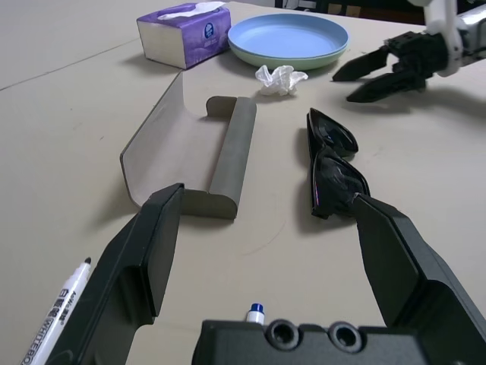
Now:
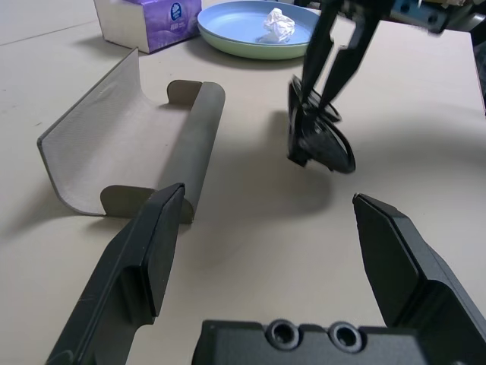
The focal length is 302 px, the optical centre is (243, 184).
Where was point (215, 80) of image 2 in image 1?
[247, 95]
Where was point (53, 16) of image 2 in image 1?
[100, 37]
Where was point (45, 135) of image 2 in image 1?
[125, 151]
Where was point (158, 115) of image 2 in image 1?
[199, 127]
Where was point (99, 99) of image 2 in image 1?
[156, 118]
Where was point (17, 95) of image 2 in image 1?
[82, 113]
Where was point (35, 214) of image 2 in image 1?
[112, 212]
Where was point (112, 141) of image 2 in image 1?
[165, 151]
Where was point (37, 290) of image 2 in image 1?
hidden
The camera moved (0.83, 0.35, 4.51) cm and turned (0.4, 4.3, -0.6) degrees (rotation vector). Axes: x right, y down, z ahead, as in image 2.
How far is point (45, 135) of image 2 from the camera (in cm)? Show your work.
Same point in image 1: (125, 151)
Lens distortion: small
With the camera's turn undone = (125, 151) rotated by (-0.4, -4.3, 0.6) degrees = (98, 151)
Parallax in x = 98 − 45 = 53 px
Pixels from centre = 98 − 243 = -145 px
Depth = (focal length × move right − pixels from centre × move ahead) ÷ parallax = (302 × 0.83 − (-145) × 4.51) ÷ 53 = (250.66 − (-653.95)) ÷ 53 = 904.61 ÷ 53 = 17.1 cm
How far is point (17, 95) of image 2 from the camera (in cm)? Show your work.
Same point in image 1: (82, 113)
Lens distortion: small
With the camera's turn undone = (82, 113) rotated by (-0.4, -4.3, 0.6) degrees = (53, 110)
Parallax in x = 53 − 17 = 36 px
Pixels from centre = 53 − 243 = -190 px
Depth = (focal length × move right − pixels from centre × move ahead) ÷ parallax = (302 × 0.83 − (-190) × 4.51) ÷ 36 = (250.66 − (-856.9)) ÷ 36 = 1107.56 ÷ 36 = 30.8 cm
